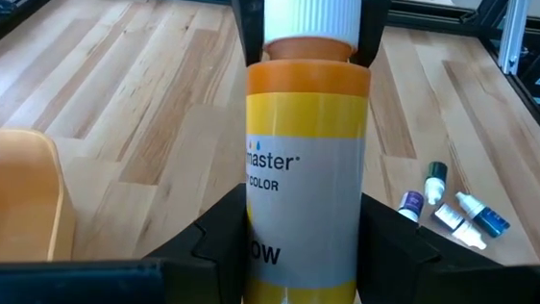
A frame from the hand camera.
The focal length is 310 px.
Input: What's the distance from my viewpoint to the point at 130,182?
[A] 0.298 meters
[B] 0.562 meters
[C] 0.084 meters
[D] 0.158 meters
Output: [A] 0.298 meters
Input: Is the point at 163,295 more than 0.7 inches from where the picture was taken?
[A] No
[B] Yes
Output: [B] Yes
